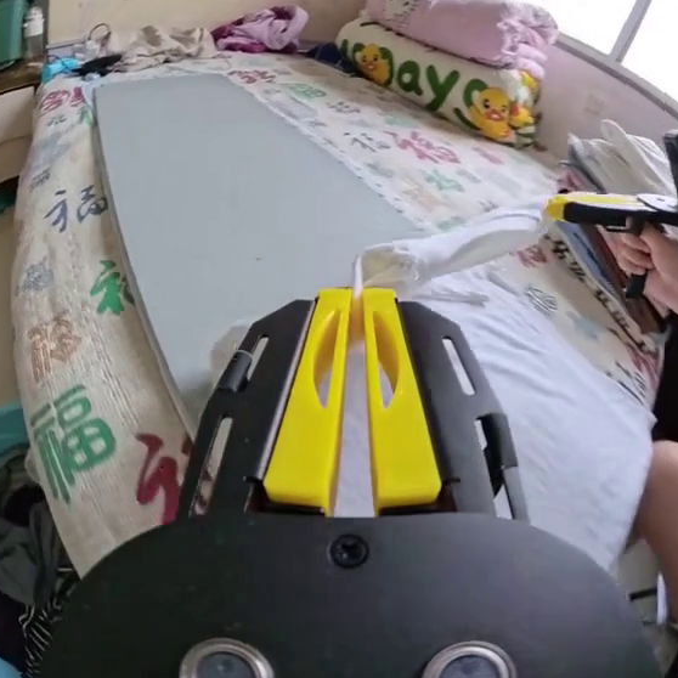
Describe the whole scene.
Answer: A bed with a cover patterned in colourful Chinese characters holds a long grey board and a white garment. A black gripper with yellow jaws fills the foreground, and a person's hand holds a similar one on the right. Behind them are crumpled clothes, a pillow with yellow ducks and pink bedding near a window.
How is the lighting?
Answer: The scene is brightly lit, with the window at the top right looking washed out.
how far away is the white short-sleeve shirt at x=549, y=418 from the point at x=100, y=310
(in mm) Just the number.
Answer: 549
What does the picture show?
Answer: Two hand-held grippers with yellow jaws are handling a white garment on a bed, next to a flat grey board.
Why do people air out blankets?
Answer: Airing them out helps remove moisture and stale smells.
